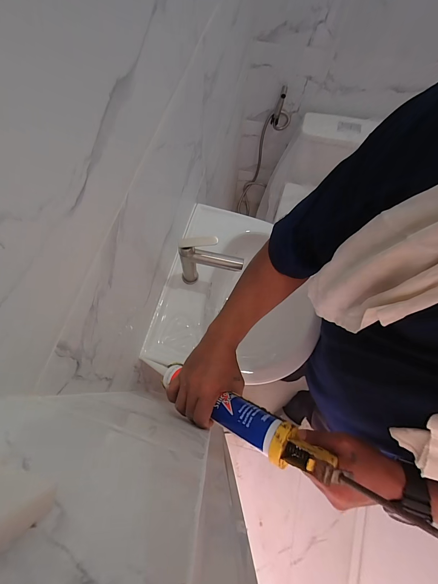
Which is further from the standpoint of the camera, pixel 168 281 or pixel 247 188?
pixel 247 188

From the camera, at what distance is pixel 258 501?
118.5 cm

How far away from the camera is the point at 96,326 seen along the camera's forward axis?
344 millimetres

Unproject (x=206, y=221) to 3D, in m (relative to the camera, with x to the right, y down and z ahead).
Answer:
(-0.036, -0.181, 0.673)

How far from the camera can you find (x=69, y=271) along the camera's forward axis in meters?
0.254

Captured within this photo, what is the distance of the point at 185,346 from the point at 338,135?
0.980 m

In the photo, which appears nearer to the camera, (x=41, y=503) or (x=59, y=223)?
(x=41, y=503)

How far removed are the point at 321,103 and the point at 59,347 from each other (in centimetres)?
123.6

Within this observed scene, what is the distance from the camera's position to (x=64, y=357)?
0.290 metres

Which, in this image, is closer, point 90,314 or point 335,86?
point 90,314

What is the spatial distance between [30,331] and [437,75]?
127.4 centimetres

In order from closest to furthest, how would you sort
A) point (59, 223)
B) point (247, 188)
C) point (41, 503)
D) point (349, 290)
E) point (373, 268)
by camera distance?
1. point (41, 503)
2. point (59, 223)
3. point (373, 268)
4. point (349, 290)
5. point (247, 188)

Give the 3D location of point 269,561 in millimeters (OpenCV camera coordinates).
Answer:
(178, 1004, 1096)

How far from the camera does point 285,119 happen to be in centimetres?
109.5

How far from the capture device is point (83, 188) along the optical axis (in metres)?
0.241

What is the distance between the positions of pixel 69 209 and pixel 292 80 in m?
1.067

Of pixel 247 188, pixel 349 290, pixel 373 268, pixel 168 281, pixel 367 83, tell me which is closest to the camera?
pixel 373 268

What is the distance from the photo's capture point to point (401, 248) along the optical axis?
231 millimetres

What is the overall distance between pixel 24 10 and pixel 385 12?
99.3 cm

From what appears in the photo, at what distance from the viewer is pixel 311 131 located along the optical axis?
1.009 meters

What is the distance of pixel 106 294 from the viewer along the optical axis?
1.153 ft

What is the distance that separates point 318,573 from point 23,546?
4.784ft

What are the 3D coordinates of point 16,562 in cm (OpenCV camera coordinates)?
(-5.8, 7.6, 7.7)
